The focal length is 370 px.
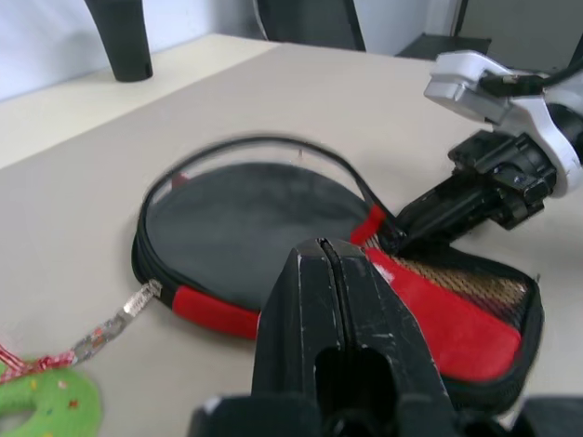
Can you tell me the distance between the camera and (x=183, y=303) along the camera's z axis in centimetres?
21.3

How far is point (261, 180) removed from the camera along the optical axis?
0.300 m

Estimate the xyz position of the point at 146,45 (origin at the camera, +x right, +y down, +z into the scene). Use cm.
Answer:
(-22.9, -27.4, 57.3)

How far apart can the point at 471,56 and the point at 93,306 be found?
0.902 feet

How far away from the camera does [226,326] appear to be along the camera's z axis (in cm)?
20.7

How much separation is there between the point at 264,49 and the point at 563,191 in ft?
2.074

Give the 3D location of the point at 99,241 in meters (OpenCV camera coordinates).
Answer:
(-0.144, 0.017, 0.273)

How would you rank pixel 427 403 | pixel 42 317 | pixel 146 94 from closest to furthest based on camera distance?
1. pixel 427 403
2. pixel 42 317
3. pixel 146 94

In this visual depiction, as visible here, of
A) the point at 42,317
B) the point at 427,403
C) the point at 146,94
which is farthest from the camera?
the point at 146,94

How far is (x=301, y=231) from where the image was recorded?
25.7 centimetres

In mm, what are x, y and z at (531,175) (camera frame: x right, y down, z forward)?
(139, -25, 210)

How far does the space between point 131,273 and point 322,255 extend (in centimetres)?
20.4

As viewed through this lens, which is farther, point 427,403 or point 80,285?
point 80,285

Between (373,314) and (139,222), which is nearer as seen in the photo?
(373,314)

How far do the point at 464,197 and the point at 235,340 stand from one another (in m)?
0.164

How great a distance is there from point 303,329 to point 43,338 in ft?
0.693

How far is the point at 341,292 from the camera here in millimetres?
69

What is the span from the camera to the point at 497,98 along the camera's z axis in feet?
0.704

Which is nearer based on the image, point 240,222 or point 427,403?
point 427,403

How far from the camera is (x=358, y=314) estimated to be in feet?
0.211

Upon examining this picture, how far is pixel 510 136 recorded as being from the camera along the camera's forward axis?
8.67 inches

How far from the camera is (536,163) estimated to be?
21.0 cm
